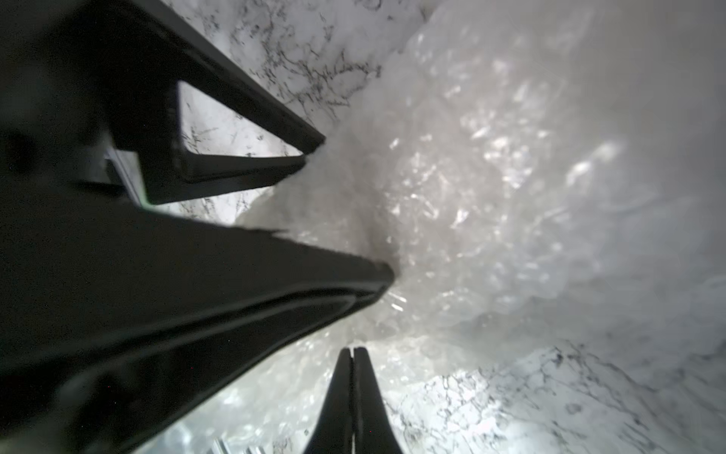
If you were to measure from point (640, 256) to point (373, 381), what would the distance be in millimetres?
98

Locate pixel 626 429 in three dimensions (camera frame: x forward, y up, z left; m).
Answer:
(0.093, -0.071, -0.100)

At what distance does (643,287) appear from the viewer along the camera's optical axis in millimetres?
89

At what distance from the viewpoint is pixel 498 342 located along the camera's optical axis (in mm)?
112

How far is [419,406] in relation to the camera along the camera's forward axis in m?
0.130

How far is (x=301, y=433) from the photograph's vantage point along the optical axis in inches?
6.64

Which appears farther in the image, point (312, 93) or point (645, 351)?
point (312, 93)

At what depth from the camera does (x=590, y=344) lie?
98 mm

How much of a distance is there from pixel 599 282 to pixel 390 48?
5.22 inches

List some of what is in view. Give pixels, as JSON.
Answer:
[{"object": "crumpled wrap", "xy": [490, 176]}]

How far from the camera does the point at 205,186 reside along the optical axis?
0.104m

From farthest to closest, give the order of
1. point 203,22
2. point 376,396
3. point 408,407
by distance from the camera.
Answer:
point 203,22 > point 408,407 > point 376,396

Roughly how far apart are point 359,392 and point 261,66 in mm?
192

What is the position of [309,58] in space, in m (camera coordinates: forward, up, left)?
(0.158, 0.094, 0.028)

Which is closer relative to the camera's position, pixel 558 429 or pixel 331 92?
pixel 558 429

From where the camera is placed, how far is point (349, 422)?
64 mm

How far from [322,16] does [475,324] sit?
0.583 feet

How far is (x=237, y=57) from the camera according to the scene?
0.623 feet
